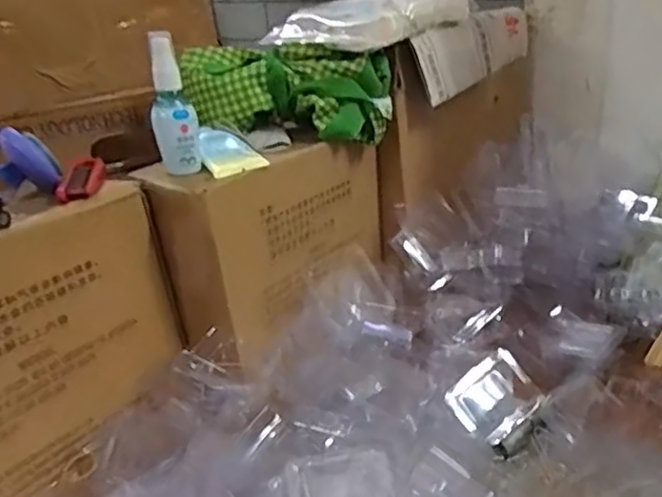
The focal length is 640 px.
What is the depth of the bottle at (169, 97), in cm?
57.9
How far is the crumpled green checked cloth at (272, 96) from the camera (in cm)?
69.0
